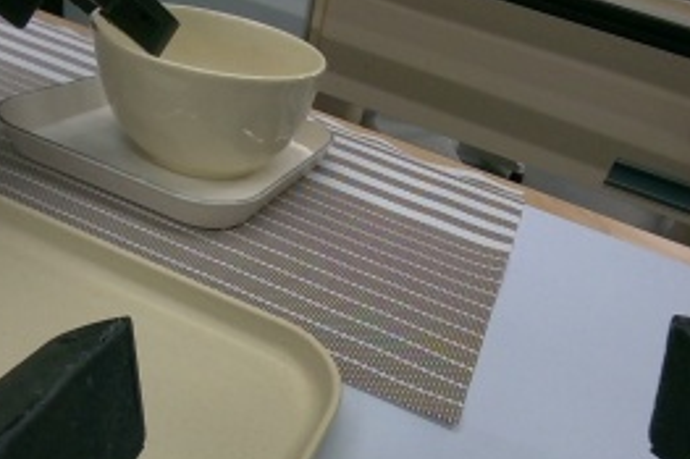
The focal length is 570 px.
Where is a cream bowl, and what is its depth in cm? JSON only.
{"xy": [211, 100], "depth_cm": 26.3}
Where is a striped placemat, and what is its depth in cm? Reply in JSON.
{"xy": [371, 258], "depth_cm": 29.1}
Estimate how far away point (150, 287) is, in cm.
22.2
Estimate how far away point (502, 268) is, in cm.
31.4
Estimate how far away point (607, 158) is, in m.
1.307
